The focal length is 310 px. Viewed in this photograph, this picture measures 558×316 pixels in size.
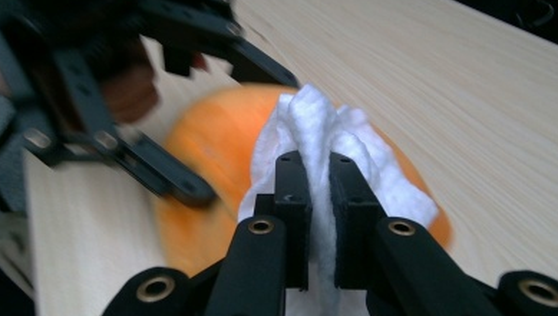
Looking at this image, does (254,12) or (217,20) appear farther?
(254,12)

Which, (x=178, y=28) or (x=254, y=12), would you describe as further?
(x=254, y=12)

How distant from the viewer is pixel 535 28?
1388mm

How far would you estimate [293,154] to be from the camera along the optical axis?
9.9 cm

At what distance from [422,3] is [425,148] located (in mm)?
335

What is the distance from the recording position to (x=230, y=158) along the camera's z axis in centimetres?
12.2

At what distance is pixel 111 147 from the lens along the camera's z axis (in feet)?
0.389

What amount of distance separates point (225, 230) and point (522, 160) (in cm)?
27.2

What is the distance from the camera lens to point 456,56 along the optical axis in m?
0.376

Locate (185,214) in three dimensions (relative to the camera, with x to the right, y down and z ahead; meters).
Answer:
(-0.034, 0.021, 0.115)

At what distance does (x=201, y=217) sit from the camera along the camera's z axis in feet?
0.373

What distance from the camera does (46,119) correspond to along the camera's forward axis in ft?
0.387

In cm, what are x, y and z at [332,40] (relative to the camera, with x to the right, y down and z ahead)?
(6.7, -14.7, 39.0)

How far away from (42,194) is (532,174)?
37.8 centimetres

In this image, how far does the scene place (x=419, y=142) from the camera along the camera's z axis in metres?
0.271

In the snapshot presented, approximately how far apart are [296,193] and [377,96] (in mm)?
266

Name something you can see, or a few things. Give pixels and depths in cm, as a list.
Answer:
- white wipe (322, 142): 10.1 cm

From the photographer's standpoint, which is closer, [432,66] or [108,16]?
[108,16]
